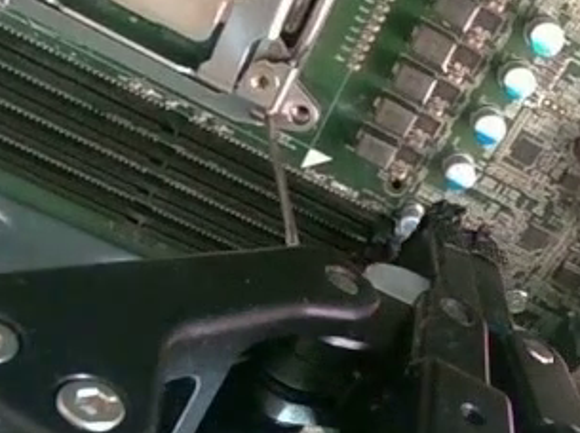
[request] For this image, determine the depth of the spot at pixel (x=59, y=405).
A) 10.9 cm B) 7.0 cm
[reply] B
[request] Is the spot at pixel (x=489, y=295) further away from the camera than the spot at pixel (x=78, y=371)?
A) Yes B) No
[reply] A
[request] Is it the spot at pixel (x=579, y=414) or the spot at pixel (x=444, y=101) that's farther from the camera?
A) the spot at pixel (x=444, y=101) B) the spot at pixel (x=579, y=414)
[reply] A
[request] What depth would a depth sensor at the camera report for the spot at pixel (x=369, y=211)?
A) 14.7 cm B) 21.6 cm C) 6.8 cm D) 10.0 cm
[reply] B
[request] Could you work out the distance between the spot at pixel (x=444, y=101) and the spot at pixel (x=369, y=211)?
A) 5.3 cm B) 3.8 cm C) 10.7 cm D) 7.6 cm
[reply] B
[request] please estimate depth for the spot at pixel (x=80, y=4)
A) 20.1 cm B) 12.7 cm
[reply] A
